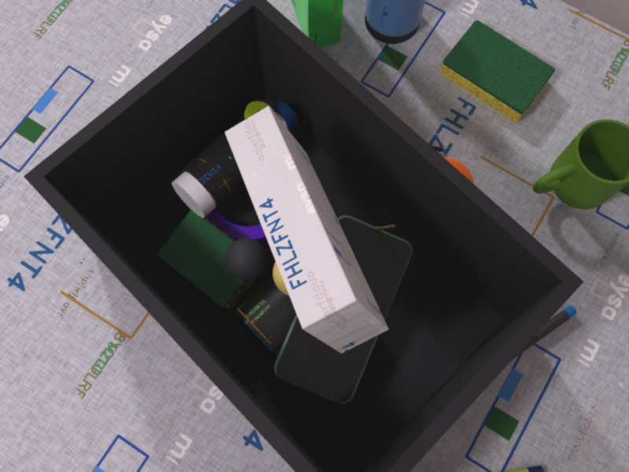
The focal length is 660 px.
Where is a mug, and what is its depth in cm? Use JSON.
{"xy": [598, 157], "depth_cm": 73.2}
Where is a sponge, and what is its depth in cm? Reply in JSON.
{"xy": [496, 71], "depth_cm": 73.8}
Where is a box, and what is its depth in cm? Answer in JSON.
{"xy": [304, 234], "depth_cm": 47.2}
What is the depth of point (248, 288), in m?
0.664
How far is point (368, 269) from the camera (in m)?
0.598
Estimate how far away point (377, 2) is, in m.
0.723
